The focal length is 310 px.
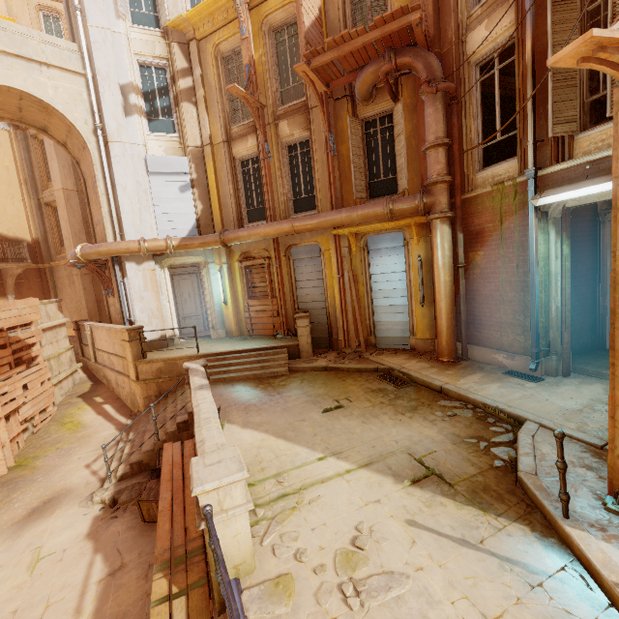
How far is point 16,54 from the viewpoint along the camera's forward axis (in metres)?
9.94

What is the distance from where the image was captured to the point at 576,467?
4184 mm

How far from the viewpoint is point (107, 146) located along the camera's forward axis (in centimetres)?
1148

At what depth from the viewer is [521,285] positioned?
7184 mm

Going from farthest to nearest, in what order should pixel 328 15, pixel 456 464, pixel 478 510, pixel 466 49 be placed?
pixel 328 15 > pixel 466 49 > pixel 456 464 > pixel 478 510

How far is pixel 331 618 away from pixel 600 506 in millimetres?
3254

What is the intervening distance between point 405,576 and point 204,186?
13538mm

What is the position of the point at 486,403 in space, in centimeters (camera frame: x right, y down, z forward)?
(352, 188, 616)

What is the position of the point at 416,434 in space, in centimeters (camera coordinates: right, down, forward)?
(195, 229, 566)

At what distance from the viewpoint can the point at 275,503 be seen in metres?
4.31

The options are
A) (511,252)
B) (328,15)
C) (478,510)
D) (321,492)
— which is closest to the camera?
(478,510)

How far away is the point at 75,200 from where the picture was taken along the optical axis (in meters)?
18.0

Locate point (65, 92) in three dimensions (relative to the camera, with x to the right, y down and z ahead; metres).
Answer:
(-8.56, -7.61, 10.85)

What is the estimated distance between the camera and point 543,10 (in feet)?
20.1

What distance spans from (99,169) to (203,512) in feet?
43.0

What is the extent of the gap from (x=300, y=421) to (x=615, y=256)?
5640 millimetres

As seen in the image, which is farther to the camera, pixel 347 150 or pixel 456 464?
pixel 347 150

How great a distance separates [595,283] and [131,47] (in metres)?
17.1

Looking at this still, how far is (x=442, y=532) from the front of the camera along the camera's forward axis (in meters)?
3.60

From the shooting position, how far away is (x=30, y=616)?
5215 mm

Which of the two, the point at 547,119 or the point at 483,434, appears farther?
the point at 547,119

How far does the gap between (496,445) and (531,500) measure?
1248 mm

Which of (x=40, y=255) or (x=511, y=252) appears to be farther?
(x=40, y=255)
